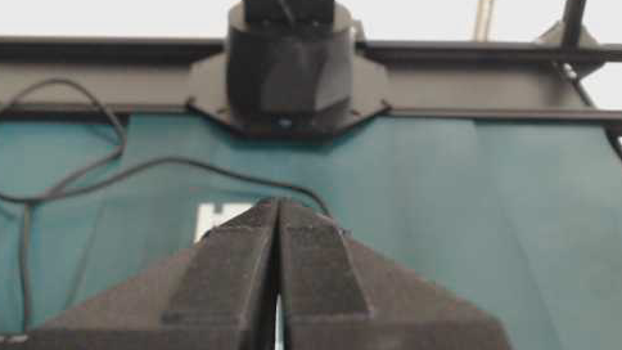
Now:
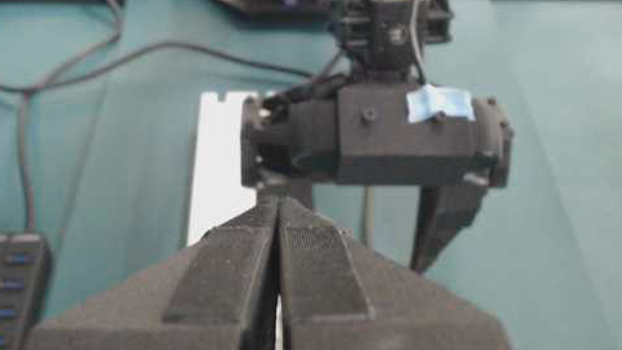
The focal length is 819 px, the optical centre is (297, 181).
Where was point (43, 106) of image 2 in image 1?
[45, 215]
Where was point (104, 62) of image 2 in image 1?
[106, 176]
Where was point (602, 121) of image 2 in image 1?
[583, 236]
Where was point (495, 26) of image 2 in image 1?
[479, 148]
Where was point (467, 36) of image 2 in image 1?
[452, 157]
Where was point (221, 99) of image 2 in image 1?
[218, 211]
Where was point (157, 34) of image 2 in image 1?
[158, 151]
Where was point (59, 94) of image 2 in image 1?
[62, 205]
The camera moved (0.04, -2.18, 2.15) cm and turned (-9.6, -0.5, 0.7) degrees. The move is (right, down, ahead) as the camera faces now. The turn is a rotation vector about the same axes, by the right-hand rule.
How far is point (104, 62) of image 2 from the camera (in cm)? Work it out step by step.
Same point in image 1: (106, 176)
Lens distortion: small
With the camera's turn undone = (106, 176) rotated by (9.6, 0.5, -0.7) degrees = (110, 40)
Parallax in y = 40 - 62 = -22 px
Pixels from centre = 40 - 181 = -141 px
Depth = (focal length * move down - pixels from centre * move ahead) / parallax = (819 * (-2.18) - (-141) * 2.15) / (-22) = (-1785.42 - (-303.15)) / (-22) = -1482.27 / (-22) = 67.4 cm
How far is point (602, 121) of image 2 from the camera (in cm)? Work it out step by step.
Same point in image 1: (583, 236)
Lens distortion: small
With the camera's turn undone = (583, 236) rotated by (9.6, 0.5, -0.7) degrees = (592, 95)
Parallax in y = 95 - 121 = -26 px
Pixels from centre = 95 - 181 = -86 px
Depth = (focal length * move down - pixels from centre * move ahead) / parallax = (819 * (-2.18) - (-86) * 2.15) / (-26) = (-1785.42 - (-184.9)) / (-26) = -1600.52 / (-26) = 61.6 cm
